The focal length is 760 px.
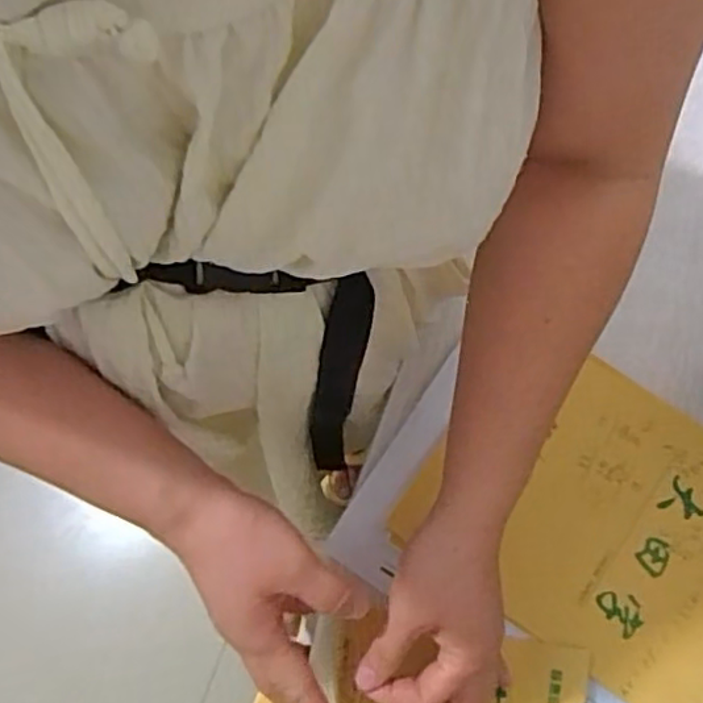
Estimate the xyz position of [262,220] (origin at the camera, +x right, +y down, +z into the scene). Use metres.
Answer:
(-0.031, -0.048, 0.283)

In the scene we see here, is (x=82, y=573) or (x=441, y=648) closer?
(x=441, y=648)

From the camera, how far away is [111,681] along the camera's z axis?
1.225 meters

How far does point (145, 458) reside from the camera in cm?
37.7

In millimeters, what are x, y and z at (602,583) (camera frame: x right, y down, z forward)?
(165, 153, 481)

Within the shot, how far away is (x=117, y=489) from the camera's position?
37.4 cm

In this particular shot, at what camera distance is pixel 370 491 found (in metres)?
0.517

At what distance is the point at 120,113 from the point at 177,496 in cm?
19.6

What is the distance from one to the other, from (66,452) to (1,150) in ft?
0.550

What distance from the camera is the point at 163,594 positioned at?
129.1 centimetres

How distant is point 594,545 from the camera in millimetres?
490

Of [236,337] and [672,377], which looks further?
[672,377]

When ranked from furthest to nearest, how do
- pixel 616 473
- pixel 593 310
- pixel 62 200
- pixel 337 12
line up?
1. pixel 616 473
2. pixel 593 310
3. pixel 62 200
4. pixel 337 12

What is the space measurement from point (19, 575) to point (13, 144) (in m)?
1.211

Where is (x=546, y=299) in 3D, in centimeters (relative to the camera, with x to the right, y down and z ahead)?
(9.7, -2.6, 36.5)

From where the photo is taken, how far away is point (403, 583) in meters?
0.406

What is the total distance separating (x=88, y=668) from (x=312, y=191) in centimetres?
118.1

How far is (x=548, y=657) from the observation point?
468 millimetres

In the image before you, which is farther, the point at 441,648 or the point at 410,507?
the point at 410,507

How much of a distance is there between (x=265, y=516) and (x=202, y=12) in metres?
0.243

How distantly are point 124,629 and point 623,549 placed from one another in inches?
39.29

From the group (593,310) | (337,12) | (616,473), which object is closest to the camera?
(337,12)

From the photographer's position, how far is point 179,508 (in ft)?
1.237
